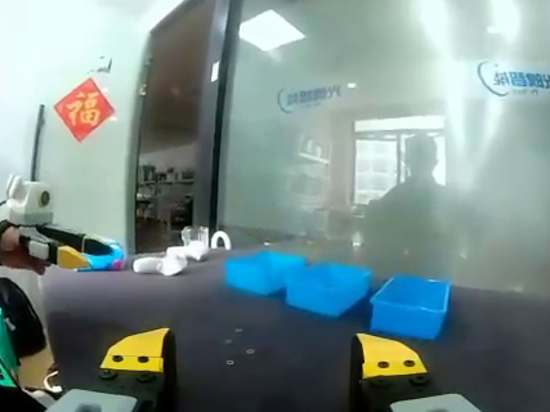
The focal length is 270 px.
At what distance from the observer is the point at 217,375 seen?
25.2cm

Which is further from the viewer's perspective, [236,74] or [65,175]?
[65,175]

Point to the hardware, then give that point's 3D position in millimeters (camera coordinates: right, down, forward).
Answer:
[250,350], at (-30, 185, 314)

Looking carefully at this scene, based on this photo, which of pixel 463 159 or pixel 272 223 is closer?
pixel 463 159

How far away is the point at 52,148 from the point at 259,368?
5.893 ft

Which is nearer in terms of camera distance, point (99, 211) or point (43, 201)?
point (43, 201)

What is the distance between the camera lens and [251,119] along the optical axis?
981 mm

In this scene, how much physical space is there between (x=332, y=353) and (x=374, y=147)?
55.3 cm

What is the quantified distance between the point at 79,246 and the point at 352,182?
0.665 m

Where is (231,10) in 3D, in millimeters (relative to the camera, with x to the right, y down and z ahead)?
(-201, -925, 1040)

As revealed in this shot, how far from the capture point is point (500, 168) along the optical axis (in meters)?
0.481

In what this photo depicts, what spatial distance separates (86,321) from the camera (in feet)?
1.027

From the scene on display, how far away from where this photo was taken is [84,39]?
1.286 metres

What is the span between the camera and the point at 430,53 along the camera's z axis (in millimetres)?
570

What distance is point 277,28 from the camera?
2.945ft

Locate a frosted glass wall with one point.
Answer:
(421, 122)

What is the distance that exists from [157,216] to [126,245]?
1.007 feet

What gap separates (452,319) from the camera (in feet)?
1.227

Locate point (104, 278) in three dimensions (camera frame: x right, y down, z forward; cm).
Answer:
(-38.1, 16.3, 51.3)
